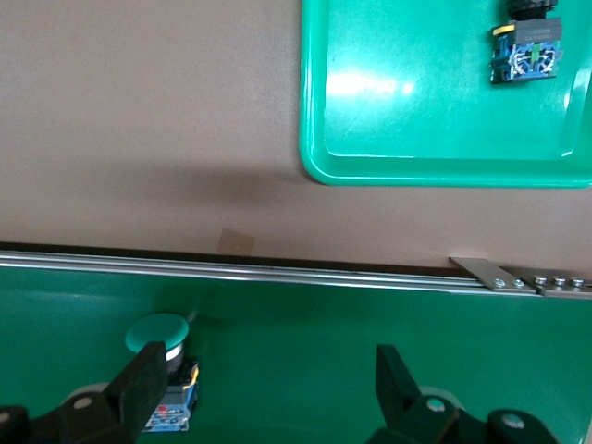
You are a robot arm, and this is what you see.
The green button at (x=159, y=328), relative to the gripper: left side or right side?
Confirmed: left.
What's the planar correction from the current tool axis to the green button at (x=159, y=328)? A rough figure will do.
The gripper should go 8 cm to the left and 2 cm down.
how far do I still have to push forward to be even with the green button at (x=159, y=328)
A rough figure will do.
Roughly 8 cm.
